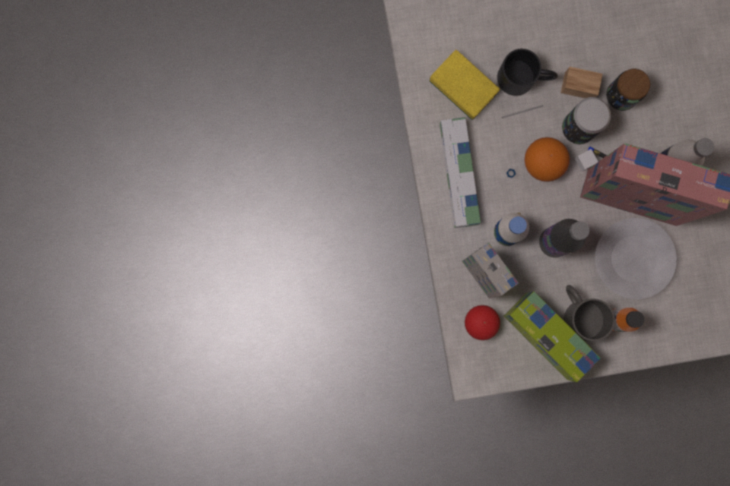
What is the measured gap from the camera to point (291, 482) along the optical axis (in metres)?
2.683

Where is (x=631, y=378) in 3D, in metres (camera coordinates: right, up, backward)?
(0.685, -0.349, -2.711)

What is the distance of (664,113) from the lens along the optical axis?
79.39 inches

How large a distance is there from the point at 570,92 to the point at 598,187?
0.771 feet

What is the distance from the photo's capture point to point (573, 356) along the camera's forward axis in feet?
6.177

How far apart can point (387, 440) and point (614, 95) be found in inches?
45.16

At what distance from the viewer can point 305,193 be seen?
2.746 metres

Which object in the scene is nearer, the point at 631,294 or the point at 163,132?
the point at 631,294

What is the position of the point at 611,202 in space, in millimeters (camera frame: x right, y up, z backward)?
(457, 75, -1955)

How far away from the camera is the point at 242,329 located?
8.909 ft

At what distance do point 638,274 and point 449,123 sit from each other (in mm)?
456

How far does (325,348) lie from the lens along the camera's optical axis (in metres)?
2.713

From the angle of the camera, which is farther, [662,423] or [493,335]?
[662,423]

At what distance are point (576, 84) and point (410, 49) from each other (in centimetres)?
32.1

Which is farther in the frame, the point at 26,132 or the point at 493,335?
the point at 26,132

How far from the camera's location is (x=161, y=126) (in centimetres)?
275.8

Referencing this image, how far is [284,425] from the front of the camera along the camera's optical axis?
269.5cm
